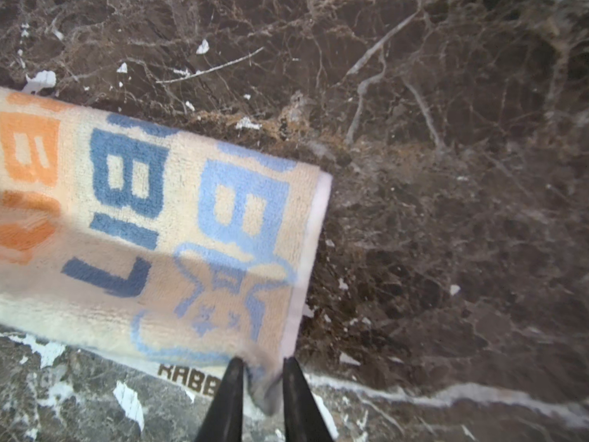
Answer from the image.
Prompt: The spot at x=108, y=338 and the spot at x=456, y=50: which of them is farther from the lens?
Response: spot at x=456, y=50

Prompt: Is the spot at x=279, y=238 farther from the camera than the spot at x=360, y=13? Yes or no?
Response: no

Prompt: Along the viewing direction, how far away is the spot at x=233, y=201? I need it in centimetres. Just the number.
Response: 12.0

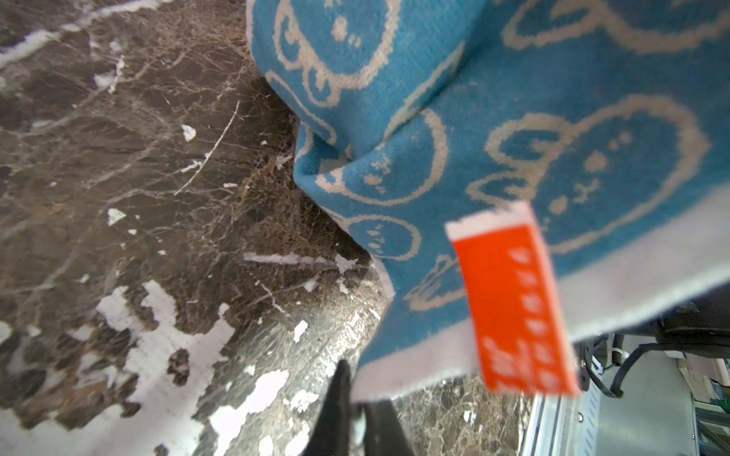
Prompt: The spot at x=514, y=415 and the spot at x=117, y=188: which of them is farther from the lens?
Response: spot at x=514, y=415

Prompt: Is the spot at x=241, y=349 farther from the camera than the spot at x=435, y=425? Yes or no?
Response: no

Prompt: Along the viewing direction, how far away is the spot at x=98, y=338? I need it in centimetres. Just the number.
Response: 10.6

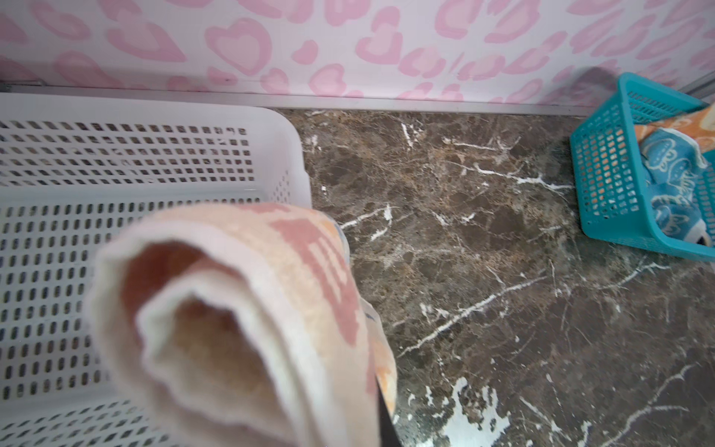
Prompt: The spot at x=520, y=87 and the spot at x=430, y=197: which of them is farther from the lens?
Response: spot at x=520, y=87

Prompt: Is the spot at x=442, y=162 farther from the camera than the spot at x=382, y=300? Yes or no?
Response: yes

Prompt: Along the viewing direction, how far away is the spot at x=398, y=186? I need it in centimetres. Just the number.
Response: 37.3

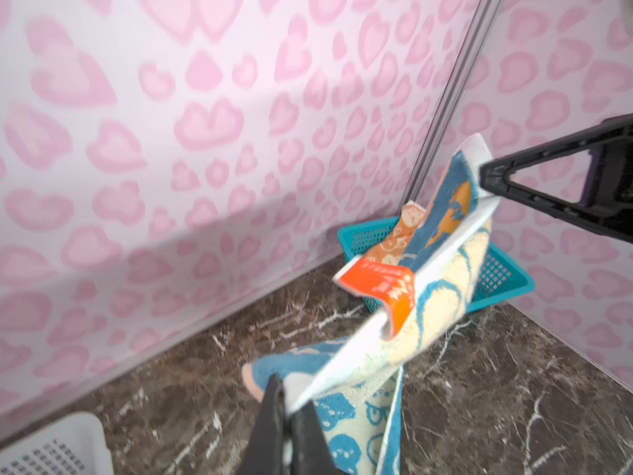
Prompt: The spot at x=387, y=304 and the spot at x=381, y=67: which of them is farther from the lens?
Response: spot at x=381, y=67

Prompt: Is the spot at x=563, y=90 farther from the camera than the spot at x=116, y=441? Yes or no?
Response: yes

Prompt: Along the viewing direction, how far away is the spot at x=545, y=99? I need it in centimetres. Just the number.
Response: 59.1

